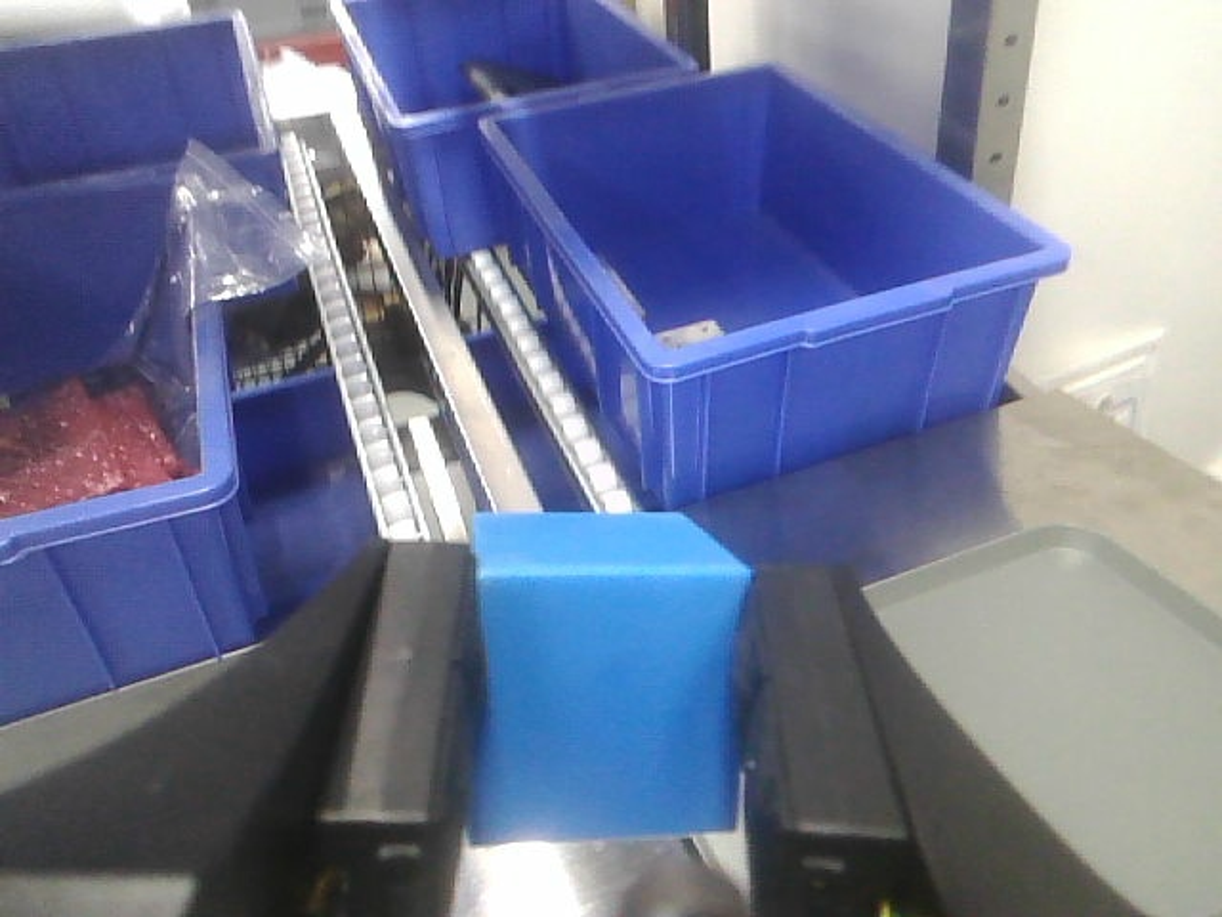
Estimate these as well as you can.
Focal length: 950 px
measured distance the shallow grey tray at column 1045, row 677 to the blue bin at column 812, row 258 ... 54.9 cm
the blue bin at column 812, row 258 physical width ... 38.4 cm
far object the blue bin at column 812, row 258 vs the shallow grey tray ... The blue bin
